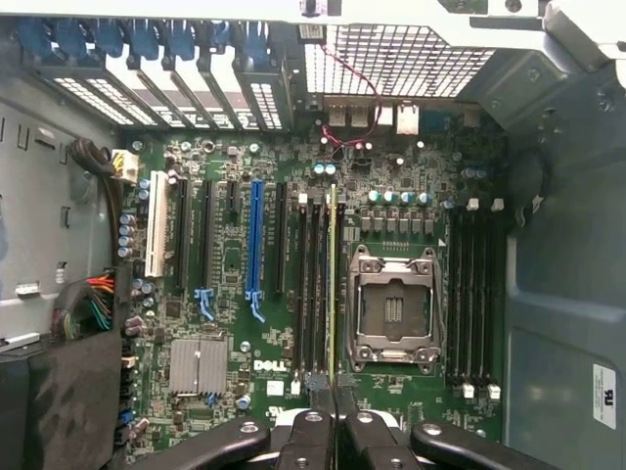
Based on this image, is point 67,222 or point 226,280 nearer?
point 67,222

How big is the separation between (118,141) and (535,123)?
0.324 metres

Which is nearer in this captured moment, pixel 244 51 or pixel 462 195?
pixel 244 51

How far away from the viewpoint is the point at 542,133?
0.267 metres

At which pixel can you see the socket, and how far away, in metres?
(393, 308), 0.316 metres

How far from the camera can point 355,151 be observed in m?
0.323

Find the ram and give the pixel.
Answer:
[334, 274]

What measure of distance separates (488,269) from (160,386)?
0.289 m

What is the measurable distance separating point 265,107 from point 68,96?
133mm

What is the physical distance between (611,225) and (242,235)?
251mm

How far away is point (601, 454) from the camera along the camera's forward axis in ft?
0.680

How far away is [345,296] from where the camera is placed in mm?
318

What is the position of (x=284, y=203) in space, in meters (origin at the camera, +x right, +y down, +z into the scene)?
(-0.023, -0.030, 0.319)

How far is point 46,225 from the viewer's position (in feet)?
0.814

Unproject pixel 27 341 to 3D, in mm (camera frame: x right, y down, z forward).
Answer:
(-173, 62, 231)

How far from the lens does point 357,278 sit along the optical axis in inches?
12.51

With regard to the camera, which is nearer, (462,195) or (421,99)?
(421,99)

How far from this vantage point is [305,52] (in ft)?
0.763

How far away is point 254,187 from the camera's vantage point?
318mm
